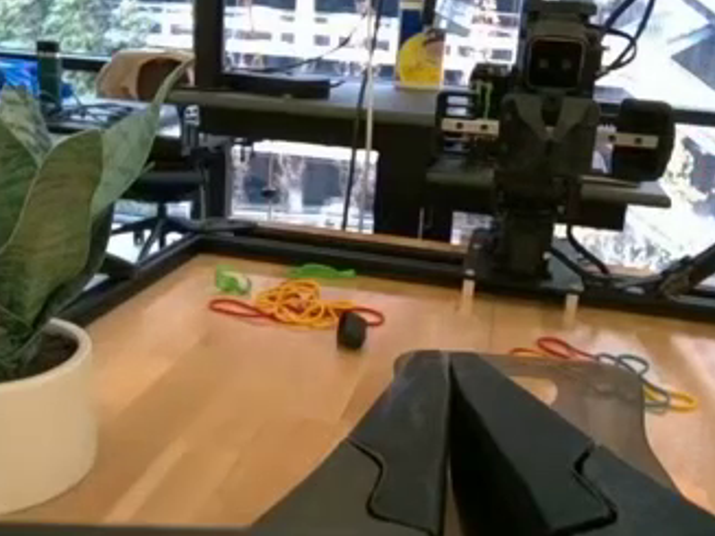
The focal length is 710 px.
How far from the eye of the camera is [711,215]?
2.222 meters

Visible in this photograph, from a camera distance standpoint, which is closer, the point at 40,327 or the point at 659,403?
the point at 40,327

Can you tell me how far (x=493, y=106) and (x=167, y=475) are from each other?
39.5cm

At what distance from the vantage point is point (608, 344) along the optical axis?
0.644 metres

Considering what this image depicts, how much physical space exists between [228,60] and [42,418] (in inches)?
36.46

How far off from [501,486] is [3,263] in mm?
308

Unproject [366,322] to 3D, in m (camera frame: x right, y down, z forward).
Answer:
(0.008, 0.048, 0.622)

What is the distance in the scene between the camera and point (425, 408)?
8.3cm

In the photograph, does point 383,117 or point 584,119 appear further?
point 383,117

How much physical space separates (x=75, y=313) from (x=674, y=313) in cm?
57.5

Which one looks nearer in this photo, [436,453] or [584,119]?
[436,453]

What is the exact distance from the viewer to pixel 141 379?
1.686 ft

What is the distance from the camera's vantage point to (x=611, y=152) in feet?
1.871

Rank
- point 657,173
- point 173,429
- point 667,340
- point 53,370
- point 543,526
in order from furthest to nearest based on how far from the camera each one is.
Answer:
point 667,340, point 657,173, point 173,429, point 53,370, point 543,526

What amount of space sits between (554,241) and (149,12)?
6.713 ft

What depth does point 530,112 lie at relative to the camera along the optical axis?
550mm

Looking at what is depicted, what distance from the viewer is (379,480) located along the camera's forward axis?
6.6cm

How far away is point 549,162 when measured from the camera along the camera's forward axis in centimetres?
53.2

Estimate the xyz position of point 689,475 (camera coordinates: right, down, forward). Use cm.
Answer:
(21.2, 13.2, 44.9)

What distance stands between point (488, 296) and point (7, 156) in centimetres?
53.6

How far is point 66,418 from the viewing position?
37.8 centimetres

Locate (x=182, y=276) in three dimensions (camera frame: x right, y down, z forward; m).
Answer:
(-0.180, 0.009, 0.731)

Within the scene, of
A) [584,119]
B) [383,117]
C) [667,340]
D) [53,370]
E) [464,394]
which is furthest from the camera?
[383,117]
